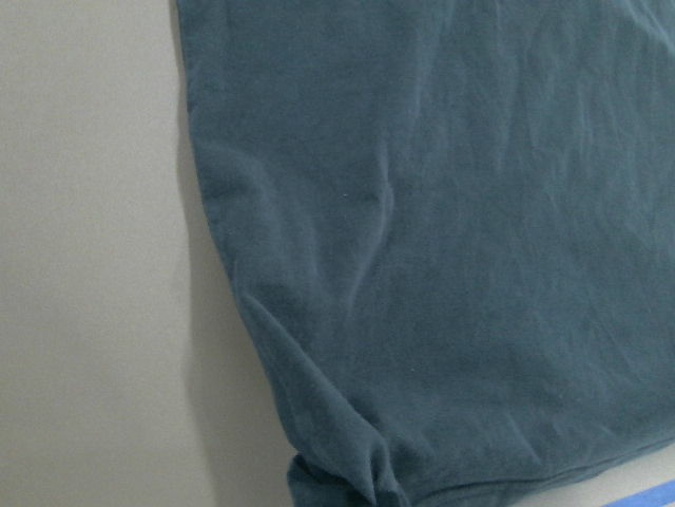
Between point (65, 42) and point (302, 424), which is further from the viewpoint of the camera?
point (65, 42)

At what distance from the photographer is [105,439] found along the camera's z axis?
173mm

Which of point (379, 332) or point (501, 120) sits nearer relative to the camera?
point (379, 332)

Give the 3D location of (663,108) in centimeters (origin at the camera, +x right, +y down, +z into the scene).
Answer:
(21.5, -9.7, 32.1)

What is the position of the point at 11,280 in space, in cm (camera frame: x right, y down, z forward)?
(-11.6, 0.9, 17.4)

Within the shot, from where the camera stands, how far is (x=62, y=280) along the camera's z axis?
0.589 ft

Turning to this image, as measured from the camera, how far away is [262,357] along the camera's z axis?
19.3cm

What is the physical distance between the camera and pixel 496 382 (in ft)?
0.752

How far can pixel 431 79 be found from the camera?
25.8 cm

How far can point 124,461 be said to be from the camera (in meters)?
0.173

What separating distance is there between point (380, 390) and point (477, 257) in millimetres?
84

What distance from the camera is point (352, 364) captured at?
208 mm

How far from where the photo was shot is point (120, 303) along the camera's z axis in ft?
0.605

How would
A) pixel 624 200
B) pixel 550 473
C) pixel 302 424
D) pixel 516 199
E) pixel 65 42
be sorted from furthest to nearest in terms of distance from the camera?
1. pixel 624 200
2. pixel 516 199
3. pixel 550 473
4. pixel 65 42
5. pixel 302 424

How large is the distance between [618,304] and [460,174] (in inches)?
4.58

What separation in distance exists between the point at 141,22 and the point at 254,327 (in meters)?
0.141

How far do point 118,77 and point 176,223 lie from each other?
0.218 ft

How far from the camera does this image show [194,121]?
20.9 centimetres

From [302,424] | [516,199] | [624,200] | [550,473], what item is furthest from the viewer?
[624,200]

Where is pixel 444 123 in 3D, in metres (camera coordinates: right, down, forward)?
(0.055, -0.069, 0.255)

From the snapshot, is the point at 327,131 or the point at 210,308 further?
the point at 327,131

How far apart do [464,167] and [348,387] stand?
127mm

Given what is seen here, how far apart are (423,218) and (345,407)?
0.328 feet
